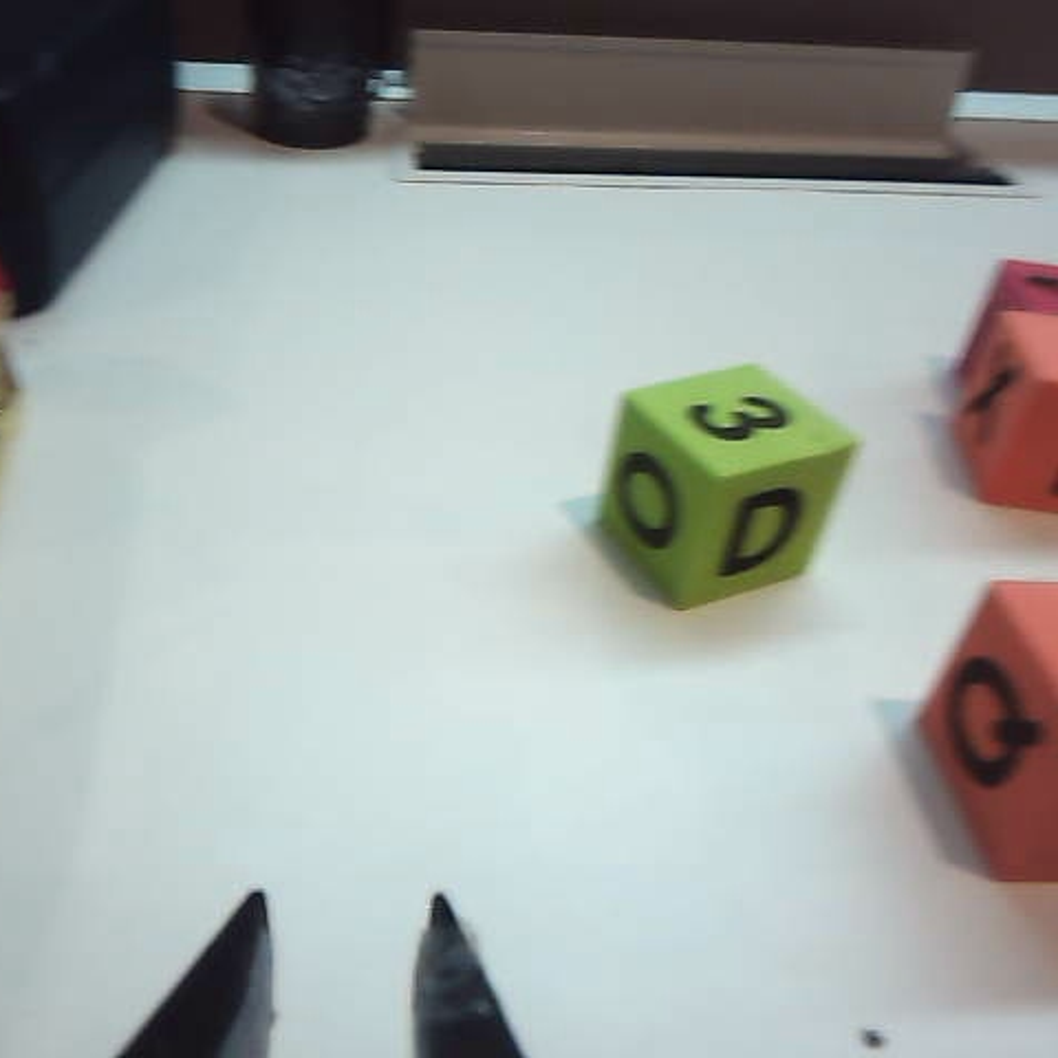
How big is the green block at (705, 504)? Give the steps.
Actual size ≈ 7.7 cm
Edges: (668, 596), (761, 370)
Size in pixels = √((761 - 668)² + (596 - 370)²) = 244 px
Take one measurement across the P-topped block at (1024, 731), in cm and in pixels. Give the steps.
Actual size ≈ 6.9 cm
Edges: (1024, 583), (1024, 880)
Size in pixels = 880 - 583 = 297 px
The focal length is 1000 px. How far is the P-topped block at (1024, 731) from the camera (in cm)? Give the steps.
Depth = focal length · actual size / size in pixels = 1000 · 6.9 / 297 = 23.2 cm
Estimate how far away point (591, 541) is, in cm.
32.5
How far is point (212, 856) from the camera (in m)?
0.226
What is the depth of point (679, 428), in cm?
28.7
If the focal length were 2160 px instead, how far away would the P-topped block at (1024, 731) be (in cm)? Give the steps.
Depth = focal length · actual size / size in pixels = 2160 · 6.9 / 297 = 50.2 cm
